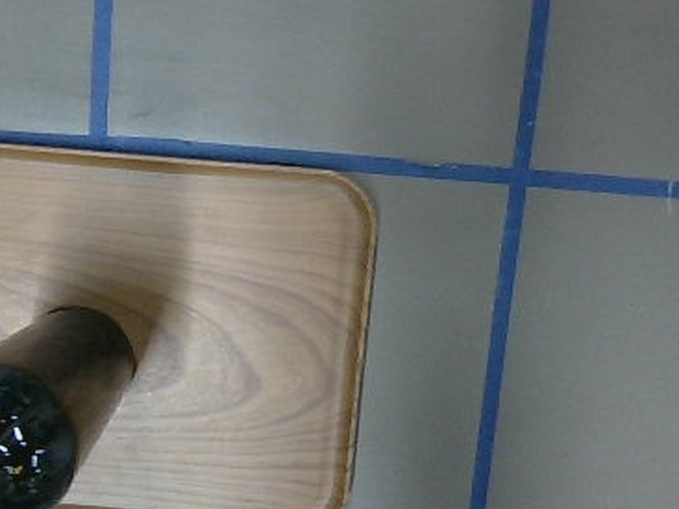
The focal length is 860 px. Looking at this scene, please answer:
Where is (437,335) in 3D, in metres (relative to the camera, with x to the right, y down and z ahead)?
(0.057, 0.048, 0.510)

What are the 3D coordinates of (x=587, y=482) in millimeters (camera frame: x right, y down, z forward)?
(149, 138, 528)

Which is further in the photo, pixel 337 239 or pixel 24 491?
pixel 337 239

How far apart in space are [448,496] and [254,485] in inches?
4.64

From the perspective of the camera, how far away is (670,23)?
1.622 ft

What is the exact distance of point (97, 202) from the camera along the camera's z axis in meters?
0.485

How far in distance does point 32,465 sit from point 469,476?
0.282 meters

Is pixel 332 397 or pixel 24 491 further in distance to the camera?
pixel 332 397

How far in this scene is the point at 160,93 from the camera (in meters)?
0.481

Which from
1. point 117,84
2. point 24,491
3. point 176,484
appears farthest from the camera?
point 176,484

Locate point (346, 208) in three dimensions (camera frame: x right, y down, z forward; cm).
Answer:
(0.4, -2.7, 49.4)

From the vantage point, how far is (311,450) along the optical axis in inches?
20.15

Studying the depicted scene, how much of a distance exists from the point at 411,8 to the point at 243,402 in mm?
247

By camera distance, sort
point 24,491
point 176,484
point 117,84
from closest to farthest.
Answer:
1. point 24,491
2. point 117,84
3. point 176,484

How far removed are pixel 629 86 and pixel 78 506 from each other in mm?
406

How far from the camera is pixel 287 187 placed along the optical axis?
0.491 m

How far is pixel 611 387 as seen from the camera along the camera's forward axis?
521 millimetres

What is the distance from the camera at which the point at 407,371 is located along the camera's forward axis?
51.2cm

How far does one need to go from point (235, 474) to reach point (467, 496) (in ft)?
0.461

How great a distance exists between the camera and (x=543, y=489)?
52.7cm

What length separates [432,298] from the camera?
507 millimetres

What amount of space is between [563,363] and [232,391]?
0.197 meters

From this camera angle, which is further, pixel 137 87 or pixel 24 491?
pixel 137 87
